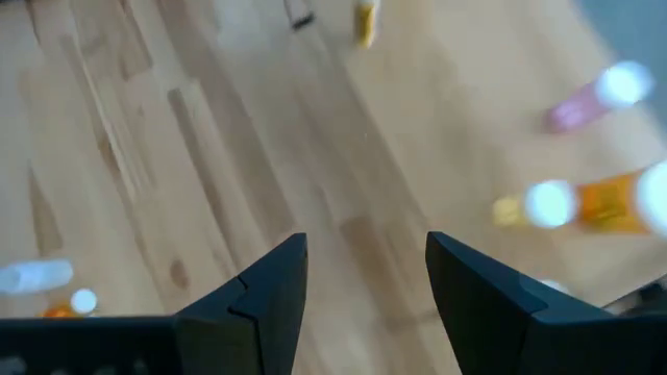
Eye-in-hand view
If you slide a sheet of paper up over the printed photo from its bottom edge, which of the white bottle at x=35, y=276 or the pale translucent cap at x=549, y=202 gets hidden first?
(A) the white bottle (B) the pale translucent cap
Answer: A
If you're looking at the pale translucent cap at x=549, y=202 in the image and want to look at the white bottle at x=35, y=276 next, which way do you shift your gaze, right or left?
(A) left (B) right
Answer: A
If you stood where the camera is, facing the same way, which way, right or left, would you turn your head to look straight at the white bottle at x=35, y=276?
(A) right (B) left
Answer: B
